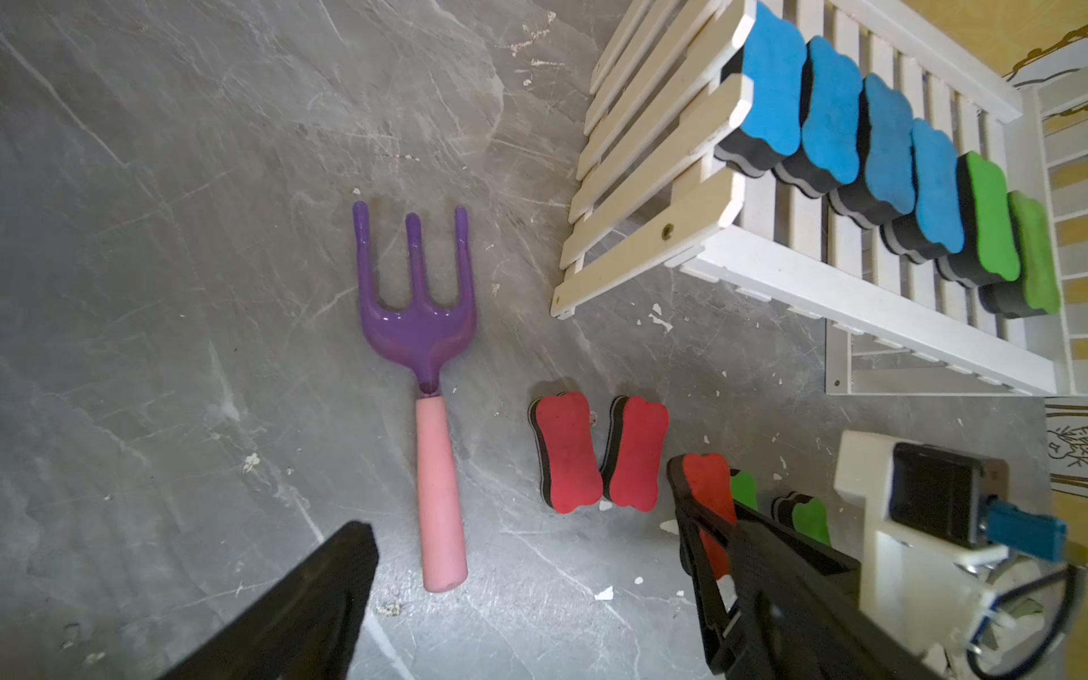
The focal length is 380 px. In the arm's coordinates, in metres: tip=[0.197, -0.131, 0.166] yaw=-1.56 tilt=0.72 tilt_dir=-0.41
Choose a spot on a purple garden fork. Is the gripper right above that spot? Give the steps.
Purple garden fork: at (425, 334)
Going straight down, the gripper lands at: (461, 455)
Gap right in the picture: about -0.027 m
Gap up in the picture: about 0.073 m
Picture right, in the arm's axes = (cos(yaw), sin(yaw)) = (cos(-1.56), sin(-1.56)) = (0.011, -1.000)
Picture up, in the arm's axes = (-sin(yaw), cos(yaw)) = (1.000, 0.011)
Move = gap right * picture right + gap up * picture up = -0.027 * (0.011, -1.000) + 0.073 * (1.000, 0.011) = (0.073, 0.028) m
Goal = tip + move = (0.197, -0.131) + (0.073, 0.028) = (0.270, -0.103) m
Distance to move = sqrt(0.073^2 + 0.028^2) = 0.078 m
Lined up (within 0.02 m)? 0.078 >= 0.02, so no
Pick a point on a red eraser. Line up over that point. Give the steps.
Red eraser: at (557, 414)
Going straight down, the gripper lands at: (461, 455)
Gap right in the picture: about 0.059 m
Gap up in the picture: about 0.024 m
Picture right, in the arm's axes = (cos(yaw), sin(yaw)) = (cos(-1.56), sin(-1.56)) = (0.011, -1.000)
Picture up, in the arm's axes = (-sin(yaw), cos(yaw)) = (1.000, 0.011)
Move = gap right * picture right + gap up * picture up = 0.059 * (0.011, -1.000) + 0.024 * (1.000, 0.011) = (0.025, -0.059) m
Goal = tip + move = (0.197, -0.131) + (0.025, -0.059) = (0.222, -0.190) m
Distance to move = sqrt(0.025^2 + (-0.059)^2) = 0.064 m
Already lined up (within 0.02 m)? 0.064 >= 0.02, so no
